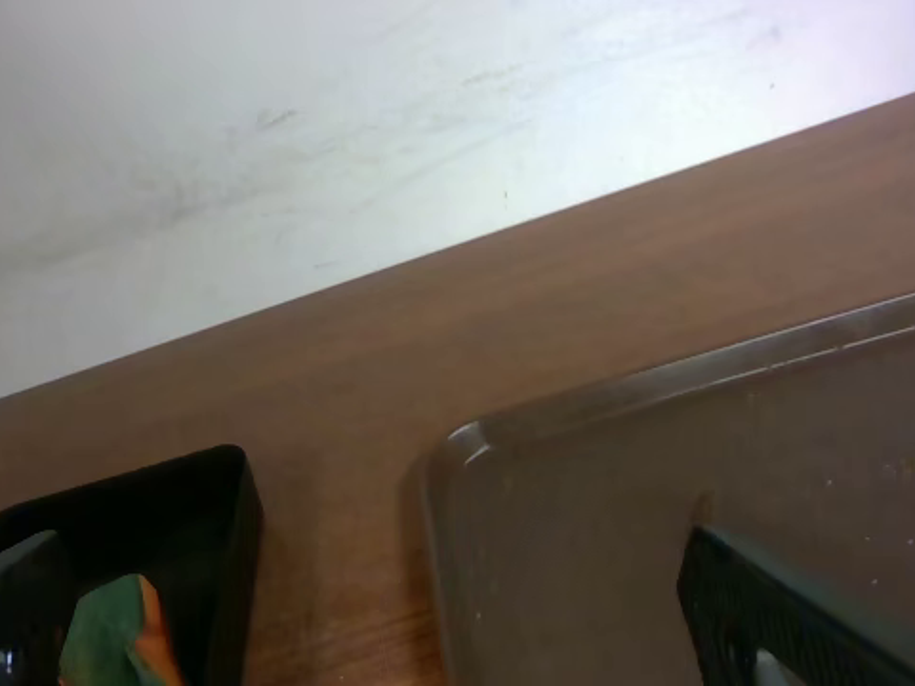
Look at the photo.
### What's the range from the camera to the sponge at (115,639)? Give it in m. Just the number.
0.289

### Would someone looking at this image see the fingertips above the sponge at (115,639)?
yes

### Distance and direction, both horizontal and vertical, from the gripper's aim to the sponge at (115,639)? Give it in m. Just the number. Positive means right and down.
-0.125, 0.180

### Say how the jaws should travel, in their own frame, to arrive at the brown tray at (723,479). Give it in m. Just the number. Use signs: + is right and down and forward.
0.163, 0.114, 0.164

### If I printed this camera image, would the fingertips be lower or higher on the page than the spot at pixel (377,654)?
higher

